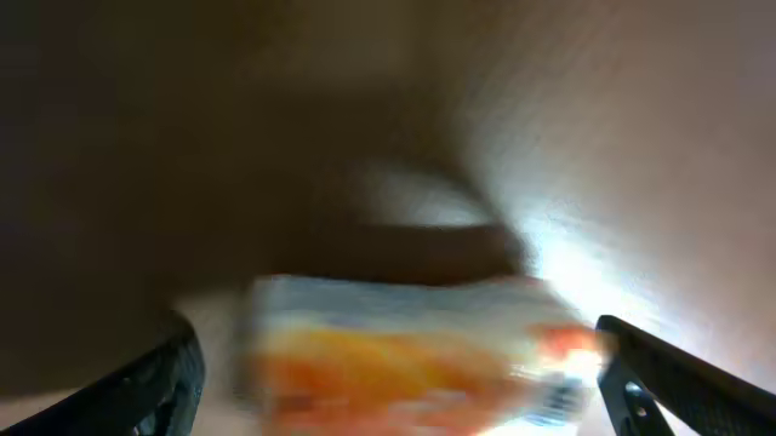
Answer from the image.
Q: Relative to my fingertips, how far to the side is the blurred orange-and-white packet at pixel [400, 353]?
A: right: 0.004 meters
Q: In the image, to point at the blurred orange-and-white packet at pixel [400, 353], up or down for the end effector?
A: up
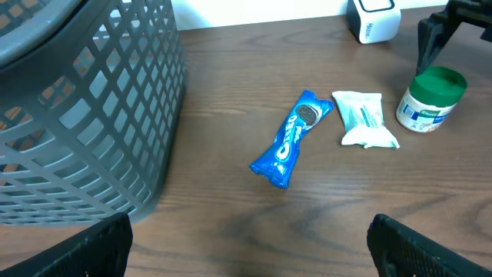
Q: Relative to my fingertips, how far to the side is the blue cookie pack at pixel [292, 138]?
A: right: 0.068 meters
